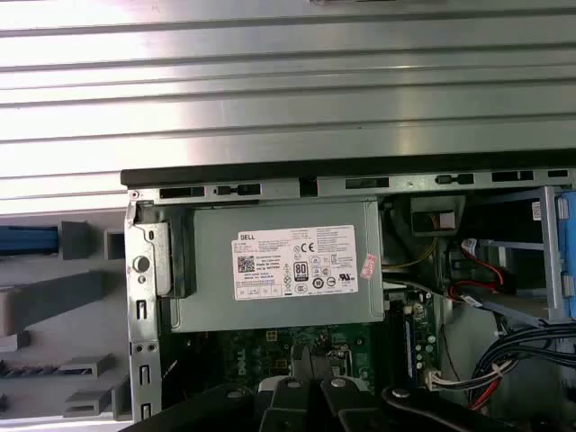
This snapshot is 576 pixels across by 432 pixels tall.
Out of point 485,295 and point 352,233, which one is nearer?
point 352,233

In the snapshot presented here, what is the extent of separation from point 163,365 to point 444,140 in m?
0.349

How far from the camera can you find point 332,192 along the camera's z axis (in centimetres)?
21.5

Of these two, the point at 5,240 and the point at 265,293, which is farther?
the point at 5,240

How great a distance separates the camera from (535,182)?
21.9cm

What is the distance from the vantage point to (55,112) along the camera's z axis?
1.245 feet

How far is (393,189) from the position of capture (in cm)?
21.6

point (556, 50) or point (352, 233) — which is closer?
point (352, 233)

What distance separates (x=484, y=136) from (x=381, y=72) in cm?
13.4

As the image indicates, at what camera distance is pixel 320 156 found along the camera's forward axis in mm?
385

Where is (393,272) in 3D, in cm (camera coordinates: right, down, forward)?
(10.9, 5.4, 36.9)

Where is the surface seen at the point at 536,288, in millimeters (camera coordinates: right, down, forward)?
(197, 54, 279)

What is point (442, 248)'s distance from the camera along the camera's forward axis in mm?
366

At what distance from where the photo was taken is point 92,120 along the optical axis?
380mm

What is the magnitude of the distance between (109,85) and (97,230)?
0.518ft

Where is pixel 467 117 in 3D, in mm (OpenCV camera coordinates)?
(198, -113, 390)

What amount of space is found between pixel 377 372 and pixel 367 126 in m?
0.257

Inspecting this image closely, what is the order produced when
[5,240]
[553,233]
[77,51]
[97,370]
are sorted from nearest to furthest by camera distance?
[553,233] → [5,240] → [97,370] → [77,51]

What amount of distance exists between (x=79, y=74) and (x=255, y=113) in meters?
0.195

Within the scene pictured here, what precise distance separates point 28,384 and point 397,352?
377mm

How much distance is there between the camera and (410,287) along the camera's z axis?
1.197 ft

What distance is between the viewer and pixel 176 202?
0.212 meters

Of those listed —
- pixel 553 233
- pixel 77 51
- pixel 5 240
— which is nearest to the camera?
pixel 553 233
